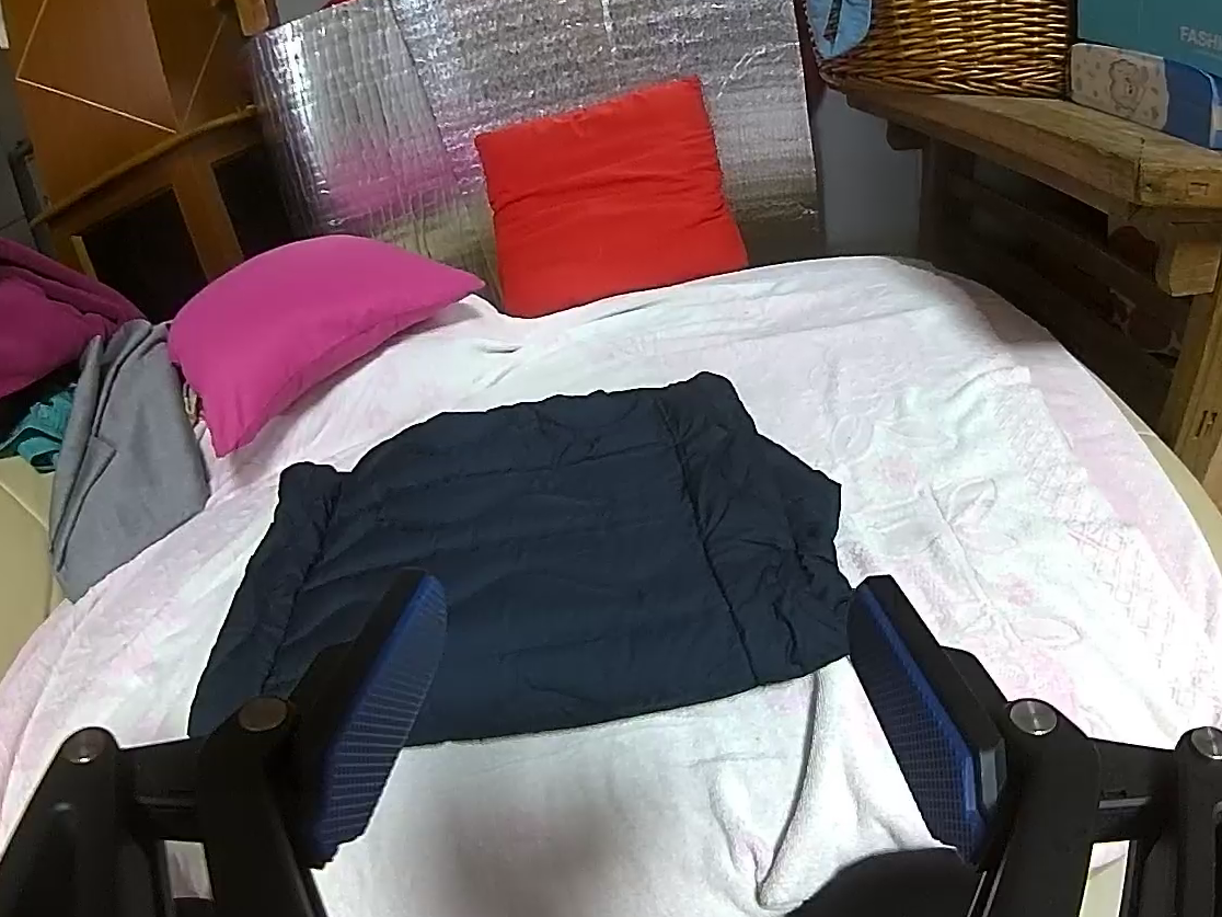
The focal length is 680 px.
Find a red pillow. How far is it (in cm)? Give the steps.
Location: (607, 197)
Endpoints: (495, 223), (720, 171)
Size in the image = √((720 - 495)² + (223 - 171)²) = 231 px
Real size ≈ 38.8 cm
Distance from the camera = focal length · real size / size in the image = 680 · 38.8 / 231 = 114.2 cm
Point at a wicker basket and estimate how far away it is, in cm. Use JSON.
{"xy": [978, 19], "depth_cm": 67.2}
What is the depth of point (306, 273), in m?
0.81
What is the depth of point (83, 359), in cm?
73.6
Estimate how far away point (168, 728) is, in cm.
42.6
